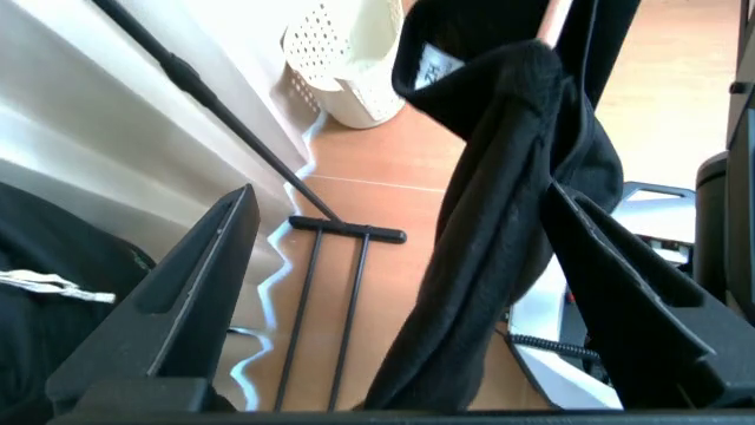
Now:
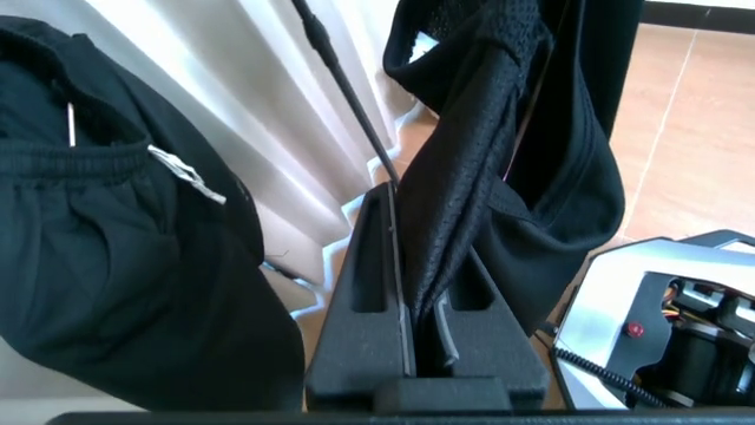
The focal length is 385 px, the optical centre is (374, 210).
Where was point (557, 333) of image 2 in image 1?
[508, 319]
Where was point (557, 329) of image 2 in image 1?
[508, 315]
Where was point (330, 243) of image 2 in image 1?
[266, 279]
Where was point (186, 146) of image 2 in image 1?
[46, 243]
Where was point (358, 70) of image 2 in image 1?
[248, 94]
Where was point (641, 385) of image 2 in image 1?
[592, 347]
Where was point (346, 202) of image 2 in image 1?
[271, 232]
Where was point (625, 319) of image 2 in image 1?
[565, 289]
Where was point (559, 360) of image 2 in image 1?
[517, 346]
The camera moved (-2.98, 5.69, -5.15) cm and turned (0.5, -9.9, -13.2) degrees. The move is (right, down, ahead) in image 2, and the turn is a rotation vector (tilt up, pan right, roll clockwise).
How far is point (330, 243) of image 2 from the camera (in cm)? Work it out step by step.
Match in image 1: (266, 279)
Lens distortion: small
Without the rotation = (266, 279) rotated by (-0.5, 9.9, 13.2) degrees = (322, 262)
Disparity in y = 262 - 243 = 19 px
Pixels from centre = 262 - 210 = 52 px
Depth = (focal length × move down - pixels from centre × move ahead) / disparity = (385 × 5.69 - 52 × (-5.15)) / 19 = (2190.65 - (-267.8)) / 19 = 2458.45 / 19 = 129.4 cm
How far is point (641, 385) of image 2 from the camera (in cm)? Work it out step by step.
Match in image 1: (592, 347)
Lens distortion: small
Without the rotation = (592, 347) rotated by (-0.5, 9.9, 13.2) degrees = (646, 427)
Disparity in y = 427 - 385 = 42 px
Pixels from centre = 427 - 210 = 217 px
Depth = (focal length × move down - pixels from centre × move ahead) / disparity = (385 × 5.69 - 217 × (-5.15)) / 42 = (2190.65 - (-1117.55)) / 42 = 3308.2 / 42 = 78.8 cm
